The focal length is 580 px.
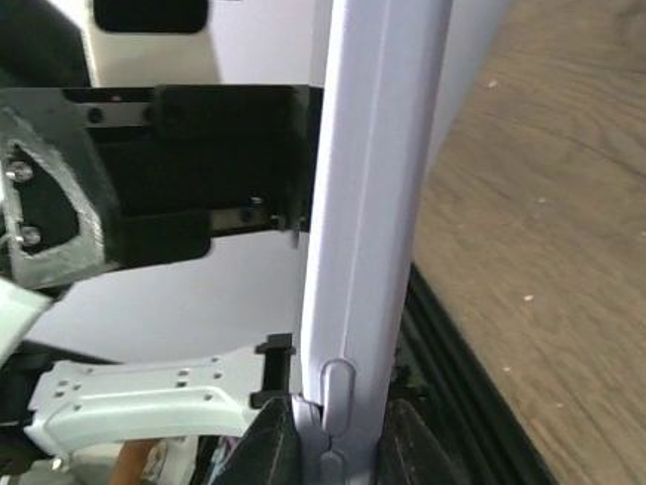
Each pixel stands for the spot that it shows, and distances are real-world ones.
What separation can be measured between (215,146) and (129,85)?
0.040m

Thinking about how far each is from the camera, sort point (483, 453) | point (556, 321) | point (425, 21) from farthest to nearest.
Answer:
point (483, 453) > point (556, 321) > point (425, 21)

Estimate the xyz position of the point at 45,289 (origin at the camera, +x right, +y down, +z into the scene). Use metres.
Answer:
(-0.168, 0.029, 0.352)

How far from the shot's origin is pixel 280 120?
23.4 centimetres

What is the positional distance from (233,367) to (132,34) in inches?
12.17

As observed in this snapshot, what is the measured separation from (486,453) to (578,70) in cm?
30.6

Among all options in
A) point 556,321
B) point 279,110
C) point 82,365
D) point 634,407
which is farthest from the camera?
point 82,365

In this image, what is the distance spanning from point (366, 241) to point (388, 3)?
27 millimetres

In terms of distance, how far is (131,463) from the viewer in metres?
1.204

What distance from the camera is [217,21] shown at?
647 mm

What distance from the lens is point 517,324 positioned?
0.435 m

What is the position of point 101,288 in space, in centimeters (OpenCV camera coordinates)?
(-29.3, 6.0, 76.8)

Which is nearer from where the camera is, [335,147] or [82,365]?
[335,147]

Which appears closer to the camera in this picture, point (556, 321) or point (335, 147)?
point (335, 147)

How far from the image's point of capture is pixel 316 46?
67.0cm

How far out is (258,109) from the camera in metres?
0.228

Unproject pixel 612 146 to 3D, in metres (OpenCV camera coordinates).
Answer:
(0.200, -0.067, 0.393)

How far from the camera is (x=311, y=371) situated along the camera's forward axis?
0.078 m

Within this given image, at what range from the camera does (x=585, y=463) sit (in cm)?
33.5

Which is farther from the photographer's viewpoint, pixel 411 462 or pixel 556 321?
pixel 556 321

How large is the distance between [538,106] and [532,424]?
0.880ft

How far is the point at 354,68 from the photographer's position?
2.51 inches

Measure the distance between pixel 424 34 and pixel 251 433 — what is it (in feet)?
0.182
